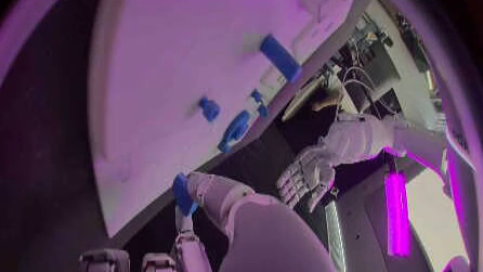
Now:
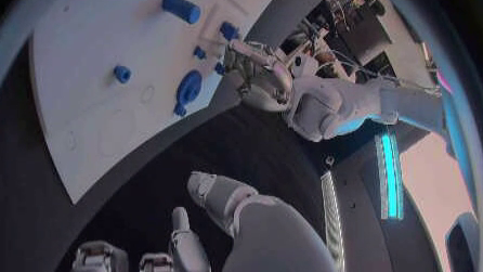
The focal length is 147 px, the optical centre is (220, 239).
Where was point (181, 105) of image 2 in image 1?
[226, 142]
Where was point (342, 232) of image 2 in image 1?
[346, 262]
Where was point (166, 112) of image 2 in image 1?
[211, 147]
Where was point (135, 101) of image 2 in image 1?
[196, 135]
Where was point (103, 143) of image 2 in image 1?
[155, 176]
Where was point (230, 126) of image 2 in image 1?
[243, 155]
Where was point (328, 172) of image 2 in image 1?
[333, 203]
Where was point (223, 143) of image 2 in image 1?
[237, 172]
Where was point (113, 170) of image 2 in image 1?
[151, 202]
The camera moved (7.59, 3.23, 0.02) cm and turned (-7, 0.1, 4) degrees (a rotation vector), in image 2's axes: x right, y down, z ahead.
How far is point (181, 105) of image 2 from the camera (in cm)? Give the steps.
Match in image 1: (226, 142)
Lens distortion: too large to triangulate
Depth ≈ 23.3 cm
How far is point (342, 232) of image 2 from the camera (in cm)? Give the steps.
Match in image 1: (346, 262)
Lens distortion: too large to triangulate
Depth ≈ 149.3 cm
